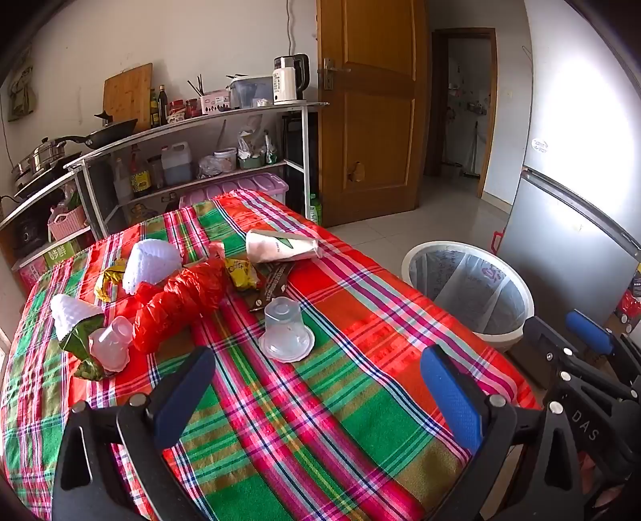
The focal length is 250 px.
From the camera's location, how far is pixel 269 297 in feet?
0.79

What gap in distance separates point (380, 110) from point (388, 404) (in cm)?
144.3

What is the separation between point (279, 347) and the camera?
20.1 cm

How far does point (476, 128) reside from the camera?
257.9cm

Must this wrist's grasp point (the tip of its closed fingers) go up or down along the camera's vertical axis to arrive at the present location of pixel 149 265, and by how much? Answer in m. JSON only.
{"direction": "up", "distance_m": 0.045}

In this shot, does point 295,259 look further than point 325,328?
Yes

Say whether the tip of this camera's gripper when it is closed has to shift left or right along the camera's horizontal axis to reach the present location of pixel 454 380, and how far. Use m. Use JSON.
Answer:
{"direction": "right", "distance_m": 0.052}

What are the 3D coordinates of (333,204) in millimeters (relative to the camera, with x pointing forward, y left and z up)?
(1372, -95, 408)

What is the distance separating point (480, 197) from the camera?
2.12 m

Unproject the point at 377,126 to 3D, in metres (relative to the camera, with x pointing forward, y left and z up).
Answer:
(1.187, -0.342, 0.848)

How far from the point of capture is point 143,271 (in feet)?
0.66

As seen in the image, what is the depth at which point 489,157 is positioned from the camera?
181.3cm

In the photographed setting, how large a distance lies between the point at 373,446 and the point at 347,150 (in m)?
1.34

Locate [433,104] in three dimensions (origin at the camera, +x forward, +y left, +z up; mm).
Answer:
(2067, -1316, 1944)

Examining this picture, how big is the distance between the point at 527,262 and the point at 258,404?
32.34 inches

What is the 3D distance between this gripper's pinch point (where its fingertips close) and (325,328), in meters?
0.09

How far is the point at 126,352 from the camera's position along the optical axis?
0.547ft

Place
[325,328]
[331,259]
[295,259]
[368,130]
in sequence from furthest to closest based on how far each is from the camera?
1. [368,130]
2. [331,259]
3. [295,259]
4. [325,328]

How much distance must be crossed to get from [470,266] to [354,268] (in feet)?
0.96

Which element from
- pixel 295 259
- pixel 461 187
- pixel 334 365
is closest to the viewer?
pixel 334 365

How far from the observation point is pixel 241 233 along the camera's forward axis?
35.8cm

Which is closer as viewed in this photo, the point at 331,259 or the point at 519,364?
the point at 331,259

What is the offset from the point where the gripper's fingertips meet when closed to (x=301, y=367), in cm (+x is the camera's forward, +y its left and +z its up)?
(5.6, 1.3, -3.8)

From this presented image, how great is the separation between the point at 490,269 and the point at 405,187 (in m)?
1.30

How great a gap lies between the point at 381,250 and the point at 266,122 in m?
0.99

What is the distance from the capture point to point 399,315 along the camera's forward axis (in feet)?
0.75

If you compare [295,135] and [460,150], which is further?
[460,150]
